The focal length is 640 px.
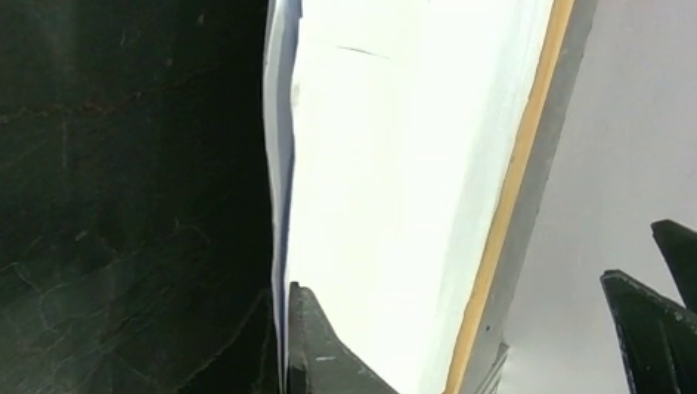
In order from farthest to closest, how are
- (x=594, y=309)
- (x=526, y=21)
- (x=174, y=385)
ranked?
1. (x=594, y=309)
2. (x=526, y=21)
3. (x=174, y=385)

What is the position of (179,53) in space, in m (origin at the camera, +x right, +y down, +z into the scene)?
(-0.037, -0.031, 0.138)

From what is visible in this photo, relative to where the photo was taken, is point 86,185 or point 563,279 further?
point 563,279

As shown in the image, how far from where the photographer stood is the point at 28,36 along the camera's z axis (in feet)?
0.34

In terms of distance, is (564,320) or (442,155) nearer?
(442,155)

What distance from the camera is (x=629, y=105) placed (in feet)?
2.10

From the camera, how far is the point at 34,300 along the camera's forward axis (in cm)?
12.0

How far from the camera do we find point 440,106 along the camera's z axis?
0.29 metres

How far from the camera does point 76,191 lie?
0.399ft

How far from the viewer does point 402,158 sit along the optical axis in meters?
0.27

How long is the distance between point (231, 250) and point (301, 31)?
0.06m

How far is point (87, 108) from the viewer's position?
11.9 cm

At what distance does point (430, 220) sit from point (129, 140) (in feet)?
0.72

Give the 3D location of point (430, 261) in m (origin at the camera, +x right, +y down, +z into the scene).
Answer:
(0.043, 0.036, 0.352)

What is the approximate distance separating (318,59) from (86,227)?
90 millimetres

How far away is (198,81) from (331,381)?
0.08 m

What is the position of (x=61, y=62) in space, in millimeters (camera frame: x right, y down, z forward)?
(-51, -24, 111)

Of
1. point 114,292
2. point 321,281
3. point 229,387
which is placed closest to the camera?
point 229,387

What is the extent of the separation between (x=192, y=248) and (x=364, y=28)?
0.309 feet

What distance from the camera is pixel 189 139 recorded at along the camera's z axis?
14.8 cm

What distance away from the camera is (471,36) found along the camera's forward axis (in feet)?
0.99

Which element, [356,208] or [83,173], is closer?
[83,173]

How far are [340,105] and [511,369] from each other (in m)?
0.63
